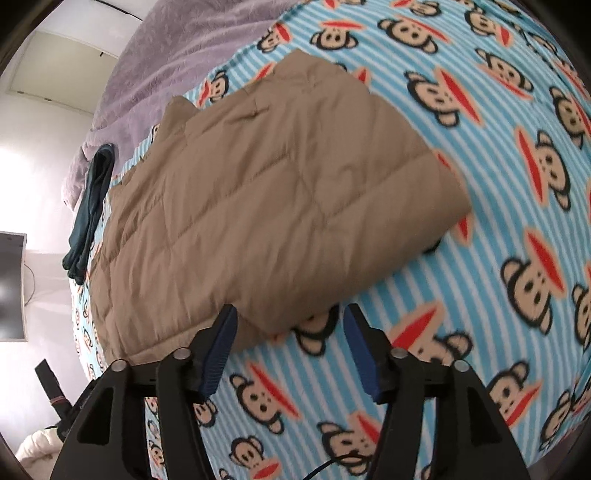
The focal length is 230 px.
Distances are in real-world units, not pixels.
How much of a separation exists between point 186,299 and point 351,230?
13.7 centimetres

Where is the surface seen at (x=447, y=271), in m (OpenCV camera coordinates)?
(0.118, 0.015, 0.140)

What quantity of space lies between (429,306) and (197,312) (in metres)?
0.179

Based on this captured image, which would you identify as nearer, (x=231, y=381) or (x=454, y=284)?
(x=454, y=284)

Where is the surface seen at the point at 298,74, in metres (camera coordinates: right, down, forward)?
(0.009, -0.168, 0.168)

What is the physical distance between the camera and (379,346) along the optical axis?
80 mm

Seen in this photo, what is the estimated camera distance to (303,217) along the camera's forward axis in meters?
0.139

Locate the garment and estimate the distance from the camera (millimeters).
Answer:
(266, 206), 155 millimeters

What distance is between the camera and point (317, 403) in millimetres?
173

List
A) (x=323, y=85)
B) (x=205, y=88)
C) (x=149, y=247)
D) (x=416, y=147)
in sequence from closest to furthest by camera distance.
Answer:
(x=416, y=147) < (x=323, y=85) < (x=149, y=247) < (x=205, y=88)

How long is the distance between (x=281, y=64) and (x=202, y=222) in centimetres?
18.6

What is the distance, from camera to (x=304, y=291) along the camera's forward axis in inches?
5.45

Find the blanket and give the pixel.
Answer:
[517,184]

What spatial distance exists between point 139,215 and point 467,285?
0.317 m

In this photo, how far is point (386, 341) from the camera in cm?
8.2

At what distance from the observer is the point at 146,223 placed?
7.92 inches

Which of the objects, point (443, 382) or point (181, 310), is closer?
point (443, 382)

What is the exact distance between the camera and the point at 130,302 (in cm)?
20.6

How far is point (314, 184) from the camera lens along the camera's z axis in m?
0.140
